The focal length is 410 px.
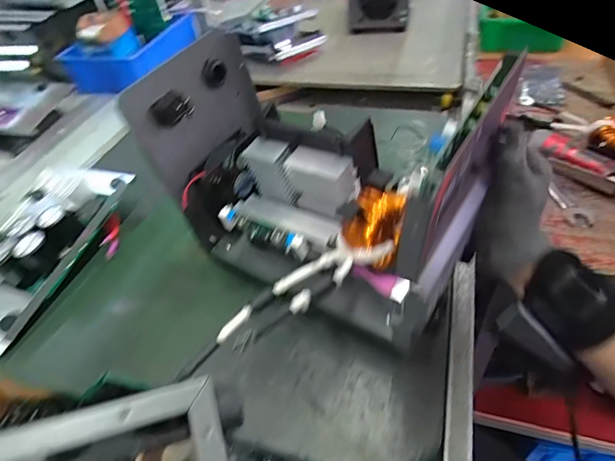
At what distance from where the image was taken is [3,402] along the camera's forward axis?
1.588 ft

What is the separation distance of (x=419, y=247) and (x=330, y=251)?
5.42 inches

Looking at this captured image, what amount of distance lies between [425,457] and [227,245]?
0.314m

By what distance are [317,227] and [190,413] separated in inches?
8.98

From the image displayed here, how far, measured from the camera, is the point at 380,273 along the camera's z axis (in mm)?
378

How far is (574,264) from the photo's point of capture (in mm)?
338

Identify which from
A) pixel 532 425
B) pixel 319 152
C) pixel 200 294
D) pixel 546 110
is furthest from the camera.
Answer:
pixel 532 425

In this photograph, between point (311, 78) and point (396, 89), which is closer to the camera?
point (396, 89)

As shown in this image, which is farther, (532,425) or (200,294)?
(532,425)

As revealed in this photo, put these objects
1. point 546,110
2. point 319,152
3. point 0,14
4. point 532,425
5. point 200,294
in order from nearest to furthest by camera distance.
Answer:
point 319,152 → point 200,294 → point 546,110 → point 532,425 → point 0,14

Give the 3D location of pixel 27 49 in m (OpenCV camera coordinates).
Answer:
(-0.600, -0.389, 0.878)

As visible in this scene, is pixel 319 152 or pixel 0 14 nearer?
pixel 319 152

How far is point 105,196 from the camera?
568 millimetres

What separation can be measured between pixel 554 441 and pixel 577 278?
2.247 feet

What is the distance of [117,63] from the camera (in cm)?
84.6

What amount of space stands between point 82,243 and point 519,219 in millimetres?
504

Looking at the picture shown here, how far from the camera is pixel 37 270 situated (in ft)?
1.617

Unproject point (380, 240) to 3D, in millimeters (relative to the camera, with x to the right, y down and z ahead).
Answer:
(68, 9, 385)

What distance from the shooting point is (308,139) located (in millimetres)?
422

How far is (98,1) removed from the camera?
101.8 centimetres

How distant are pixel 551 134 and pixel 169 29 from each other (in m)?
0.866

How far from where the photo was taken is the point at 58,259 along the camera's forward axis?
1.663 feet

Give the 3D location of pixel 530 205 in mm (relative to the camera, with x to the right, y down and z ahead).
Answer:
(188, -21, 345)
